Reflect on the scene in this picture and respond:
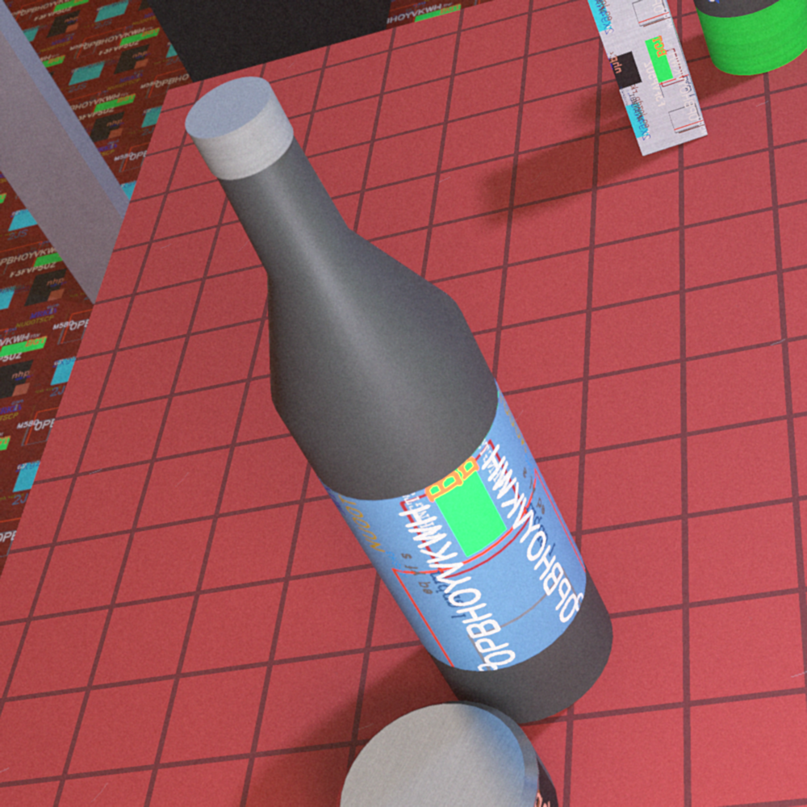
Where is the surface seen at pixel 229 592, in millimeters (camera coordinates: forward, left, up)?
(808, 85, -93)

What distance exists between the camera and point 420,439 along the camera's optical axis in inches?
22.64

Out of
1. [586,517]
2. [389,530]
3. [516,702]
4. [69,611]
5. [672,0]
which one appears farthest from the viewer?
[672,0]

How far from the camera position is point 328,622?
30.33 inches

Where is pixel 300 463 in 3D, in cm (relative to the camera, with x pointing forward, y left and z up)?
(85.3, 5.3, -3.1)

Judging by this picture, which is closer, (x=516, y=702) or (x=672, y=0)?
(x=516, y=702)

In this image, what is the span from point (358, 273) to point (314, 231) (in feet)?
0.079

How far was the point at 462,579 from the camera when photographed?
624 millimetres

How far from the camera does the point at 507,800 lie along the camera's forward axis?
2.053 feet

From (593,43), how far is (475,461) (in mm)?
495

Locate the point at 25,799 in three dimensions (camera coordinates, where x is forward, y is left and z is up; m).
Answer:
(0.766, 0.176, -0.184)

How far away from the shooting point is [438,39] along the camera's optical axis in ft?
3.563

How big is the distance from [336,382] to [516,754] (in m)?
0.175

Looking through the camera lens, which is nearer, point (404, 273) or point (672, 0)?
point (404, 273)

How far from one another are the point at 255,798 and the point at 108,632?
0.146 metres

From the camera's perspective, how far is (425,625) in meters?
0.655

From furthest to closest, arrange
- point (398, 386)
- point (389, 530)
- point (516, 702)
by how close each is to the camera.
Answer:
point (516, 702) → point (389, 530) → point (398, 386)

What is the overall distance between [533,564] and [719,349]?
20.9cm

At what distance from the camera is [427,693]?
2.362ft

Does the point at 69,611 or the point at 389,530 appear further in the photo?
the point at 69,611

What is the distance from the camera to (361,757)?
0.665 metres

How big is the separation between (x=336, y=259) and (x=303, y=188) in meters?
0.029

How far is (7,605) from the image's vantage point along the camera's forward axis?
863 mm
